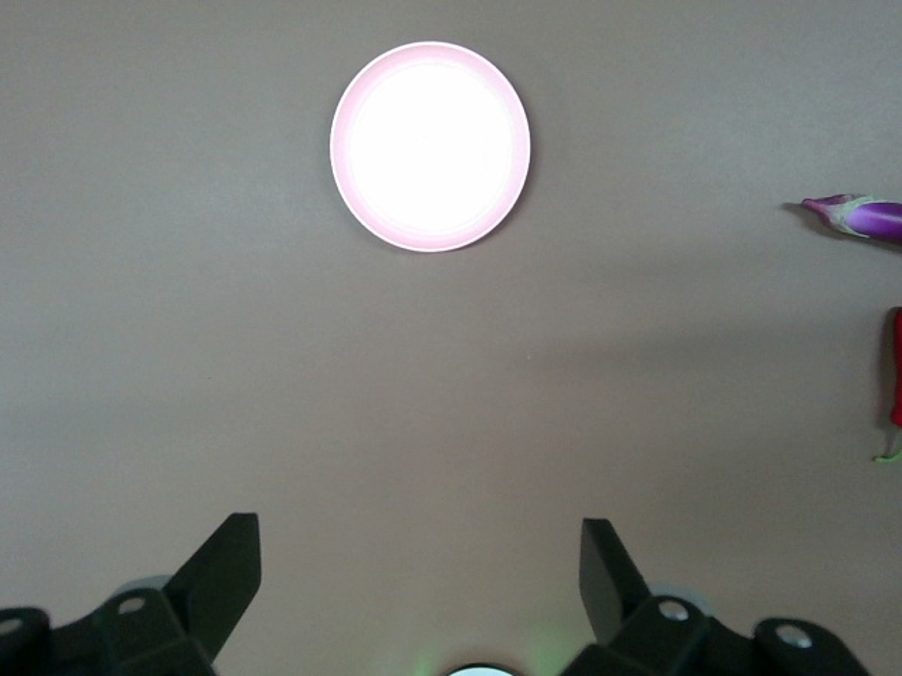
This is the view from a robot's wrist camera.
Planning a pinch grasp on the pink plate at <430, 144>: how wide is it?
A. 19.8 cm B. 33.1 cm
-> A
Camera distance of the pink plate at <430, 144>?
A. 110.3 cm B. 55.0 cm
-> B
